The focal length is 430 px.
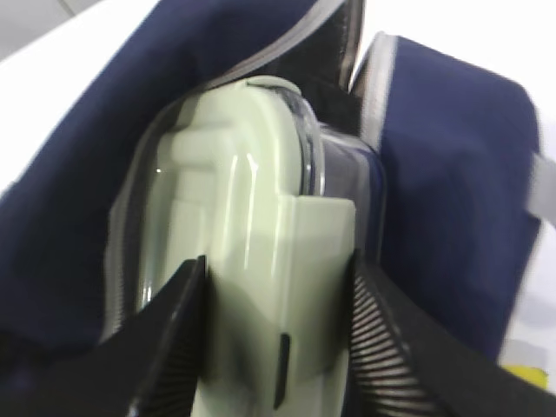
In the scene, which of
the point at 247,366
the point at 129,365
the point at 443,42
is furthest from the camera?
the point at 443,42

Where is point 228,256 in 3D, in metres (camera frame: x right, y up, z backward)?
(-0.013, -0.016, -0.109)

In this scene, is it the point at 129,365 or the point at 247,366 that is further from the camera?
the point at 247,366

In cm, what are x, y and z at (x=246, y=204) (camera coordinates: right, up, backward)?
(-0.9, -0.3, -10.8)

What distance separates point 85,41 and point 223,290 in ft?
1.49

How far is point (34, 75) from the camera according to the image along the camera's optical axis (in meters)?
0.46

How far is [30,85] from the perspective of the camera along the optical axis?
45.5cm

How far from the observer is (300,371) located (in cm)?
10.0

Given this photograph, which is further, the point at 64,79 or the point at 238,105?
the point at 64,79

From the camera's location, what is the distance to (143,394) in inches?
2.42

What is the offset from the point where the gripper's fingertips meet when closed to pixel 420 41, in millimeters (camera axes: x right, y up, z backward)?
(134, 169, -287)

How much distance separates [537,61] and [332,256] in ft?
1.23

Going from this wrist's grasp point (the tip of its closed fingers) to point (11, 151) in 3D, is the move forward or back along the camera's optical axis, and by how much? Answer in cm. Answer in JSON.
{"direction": "forward", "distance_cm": 30.2}

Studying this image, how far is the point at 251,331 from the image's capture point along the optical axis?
0.333ft

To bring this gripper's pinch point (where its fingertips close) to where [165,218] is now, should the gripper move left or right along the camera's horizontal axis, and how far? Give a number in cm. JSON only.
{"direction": "left", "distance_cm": 4.1}

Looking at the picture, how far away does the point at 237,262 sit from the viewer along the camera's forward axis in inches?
4.20

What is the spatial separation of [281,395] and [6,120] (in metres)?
0.46

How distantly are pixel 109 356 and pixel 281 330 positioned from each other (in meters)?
0.04

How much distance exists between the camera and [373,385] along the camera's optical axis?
9.0 cm

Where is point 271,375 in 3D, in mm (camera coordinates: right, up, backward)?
(-2, -42, -98)

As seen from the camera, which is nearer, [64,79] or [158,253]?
[158,253]

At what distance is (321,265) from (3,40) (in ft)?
1.77

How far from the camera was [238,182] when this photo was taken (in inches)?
4.36

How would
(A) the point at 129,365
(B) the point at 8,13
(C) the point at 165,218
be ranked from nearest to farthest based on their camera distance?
(A) the point at 129,365, (C) the point at 165,218, (B) the point at 8,13

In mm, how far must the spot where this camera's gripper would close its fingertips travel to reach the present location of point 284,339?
25

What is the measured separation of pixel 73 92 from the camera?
444mm

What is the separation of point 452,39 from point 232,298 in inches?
15.20
